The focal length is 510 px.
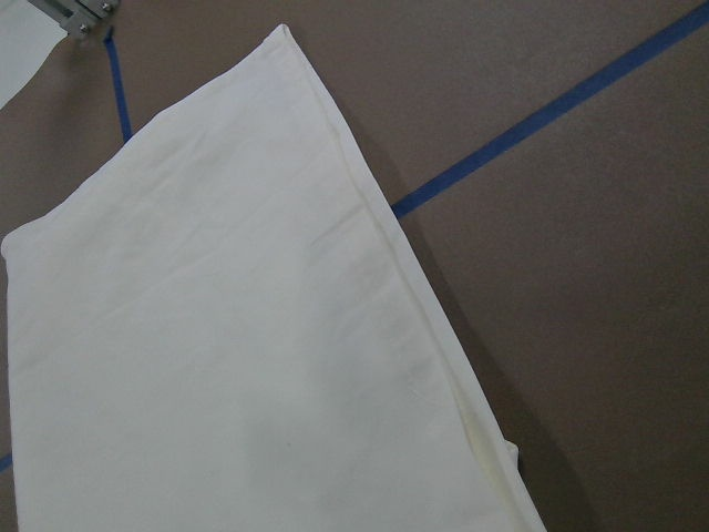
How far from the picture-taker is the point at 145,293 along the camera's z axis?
367 mm

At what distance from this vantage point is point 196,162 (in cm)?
38.5

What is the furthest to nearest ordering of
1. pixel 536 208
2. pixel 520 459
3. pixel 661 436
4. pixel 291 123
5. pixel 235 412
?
pixel 291 123
pixel 235 412
pixel 536 208
pixel 520 459
pixel 661 436

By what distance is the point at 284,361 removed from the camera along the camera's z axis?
0.289m

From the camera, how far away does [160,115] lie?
41.6cm

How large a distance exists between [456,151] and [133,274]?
0.252 meters

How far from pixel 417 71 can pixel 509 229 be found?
121 mm

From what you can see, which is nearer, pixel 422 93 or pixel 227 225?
pixel 422 93

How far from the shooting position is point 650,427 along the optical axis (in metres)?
0.201

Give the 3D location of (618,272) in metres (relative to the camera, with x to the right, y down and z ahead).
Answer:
(0.114, 0.003, 0.223)

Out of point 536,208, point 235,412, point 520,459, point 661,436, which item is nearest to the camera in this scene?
point 661,436

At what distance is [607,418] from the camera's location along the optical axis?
0.209 meters

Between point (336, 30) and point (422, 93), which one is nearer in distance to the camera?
point (422, 93)

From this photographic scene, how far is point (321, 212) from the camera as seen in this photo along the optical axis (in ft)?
1.013

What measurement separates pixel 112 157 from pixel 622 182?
1.293 ft

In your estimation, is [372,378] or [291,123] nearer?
[372,378]

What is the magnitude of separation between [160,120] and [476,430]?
1.124 feet

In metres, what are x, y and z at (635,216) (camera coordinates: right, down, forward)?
(0.123, -0.021, 0.226)

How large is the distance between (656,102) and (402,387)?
0.179m

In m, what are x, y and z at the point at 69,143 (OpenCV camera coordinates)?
(-0.271, -0.114, 0.484)

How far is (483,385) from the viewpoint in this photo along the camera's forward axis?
0.237 metres

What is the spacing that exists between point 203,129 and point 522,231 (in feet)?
0.848

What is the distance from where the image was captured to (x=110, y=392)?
1.151 ft
